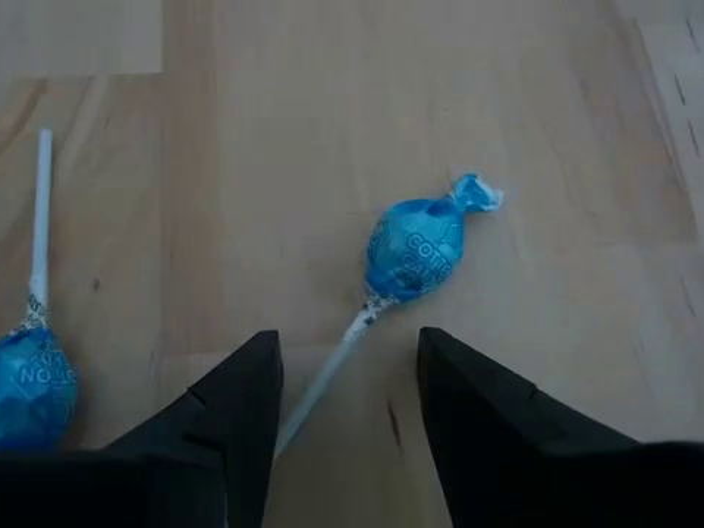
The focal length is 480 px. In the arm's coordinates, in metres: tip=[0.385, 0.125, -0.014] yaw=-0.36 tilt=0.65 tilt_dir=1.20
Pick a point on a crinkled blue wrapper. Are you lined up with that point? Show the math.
Crinkled blue wrapper: pixel (21, 390)
Spot straight below the gripper: (337, 348)
Offset right in the image ≈ -0.062 m
Offset up in the image ≈ -0.012 m
Image right, in the arm's axes = (cos(yaw), sin(yaw)) = (cos(-0.36), sin(-0.36)) = (0.936, -0.352)
Image up, in the arm's axes = (-sin(yaw), cos(yaw)) = (0.352, 0.936)
Move = offset right × image right + offset up × image up = -0.062 × (0.936, -0.352) + (-0.012) × (0.352, 0.936) = (-0.062, 0.011) m
New position = tip + move = (0.385, 0.125) + (-0.062, 0.011) = (0.323, 0.136) m
Distance to move = √((-0.062)² + 0.011²) = 0.063 m
Lined up (within 0.02 m)? 0.063 ≥ 0.02, so no
